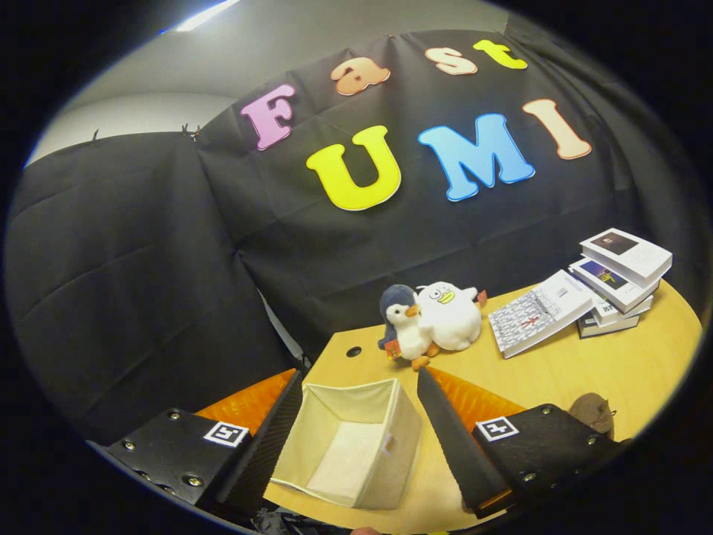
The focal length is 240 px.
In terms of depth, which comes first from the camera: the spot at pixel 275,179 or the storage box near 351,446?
storage box near 351,446

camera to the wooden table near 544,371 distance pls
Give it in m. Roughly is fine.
0.34

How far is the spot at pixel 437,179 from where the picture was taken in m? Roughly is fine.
0.75

